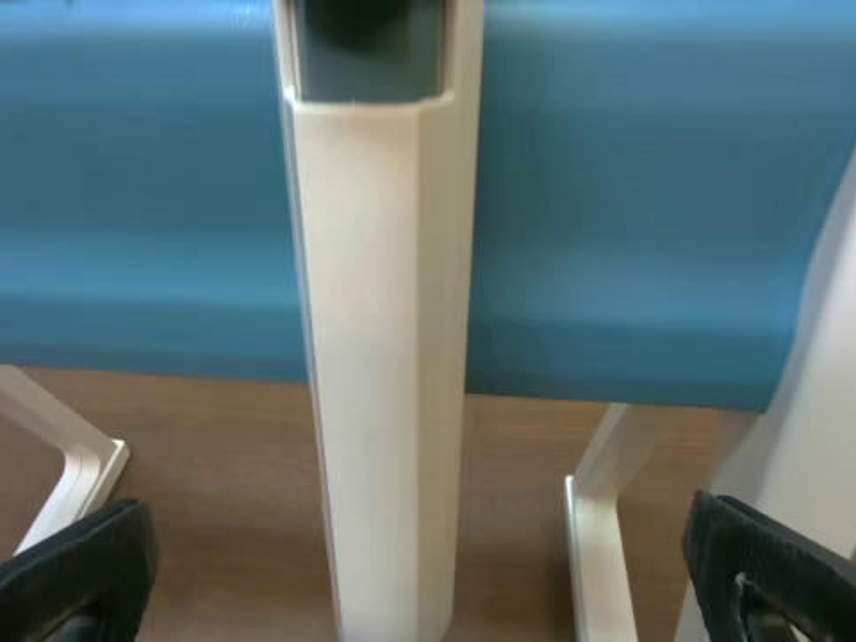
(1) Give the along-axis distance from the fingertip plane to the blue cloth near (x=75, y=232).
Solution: roughly 3.9cm
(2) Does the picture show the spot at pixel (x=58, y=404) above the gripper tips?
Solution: yes
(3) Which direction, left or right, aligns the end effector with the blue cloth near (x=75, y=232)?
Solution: left
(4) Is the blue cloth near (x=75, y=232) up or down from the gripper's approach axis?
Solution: up
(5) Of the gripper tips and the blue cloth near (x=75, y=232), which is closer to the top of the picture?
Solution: the blue cloth near (x=75, y=232)
